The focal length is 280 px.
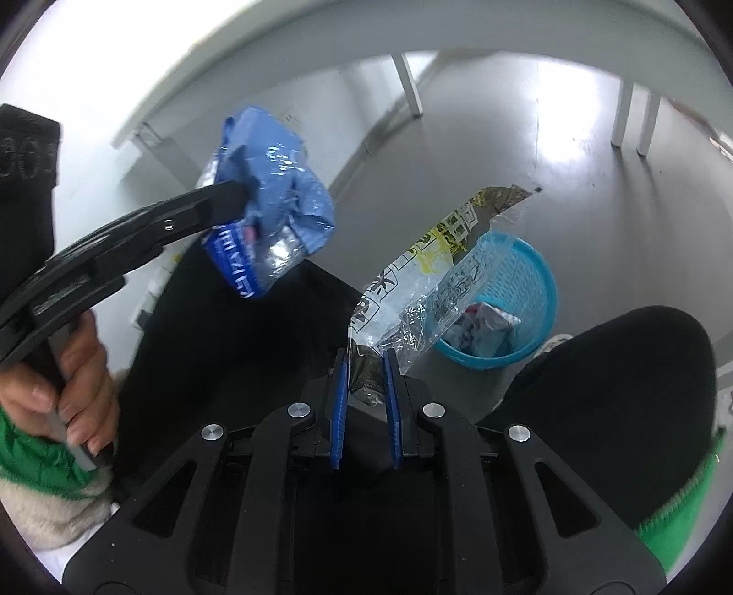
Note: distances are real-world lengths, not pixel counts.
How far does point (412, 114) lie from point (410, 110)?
0.89 inches

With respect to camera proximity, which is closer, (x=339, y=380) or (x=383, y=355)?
(x=339, y=380)

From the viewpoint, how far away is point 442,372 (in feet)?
2.16

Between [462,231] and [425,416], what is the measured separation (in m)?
0.12

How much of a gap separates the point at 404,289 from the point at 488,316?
0.50m

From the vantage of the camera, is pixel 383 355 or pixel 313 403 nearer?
pixel 313 403

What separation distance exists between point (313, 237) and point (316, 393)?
0.09 metres

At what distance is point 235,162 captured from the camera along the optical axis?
0.12 meters

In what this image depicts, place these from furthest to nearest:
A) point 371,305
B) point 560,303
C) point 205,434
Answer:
point 560,303 → point 371,305 → point 205,434

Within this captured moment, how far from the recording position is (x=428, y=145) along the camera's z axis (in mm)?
1076

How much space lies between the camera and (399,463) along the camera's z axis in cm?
6.8

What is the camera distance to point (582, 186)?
0.73 meters

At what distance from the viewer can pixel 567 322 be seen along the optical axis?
0.59 m

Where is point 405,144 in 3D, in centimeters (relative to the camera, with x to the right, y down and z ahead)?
(17.9, -64.7, 112.7)

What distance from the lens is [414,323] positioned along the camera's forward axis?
14.6 cm

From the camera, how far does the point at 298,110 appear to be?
2.591 feet

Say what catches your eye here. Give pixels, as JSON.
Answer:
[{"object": "round blue mesh bin", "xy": [527, 293]}]

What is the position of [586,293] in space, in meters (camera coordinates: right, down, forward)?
(0.604, 0.010, 0.595)
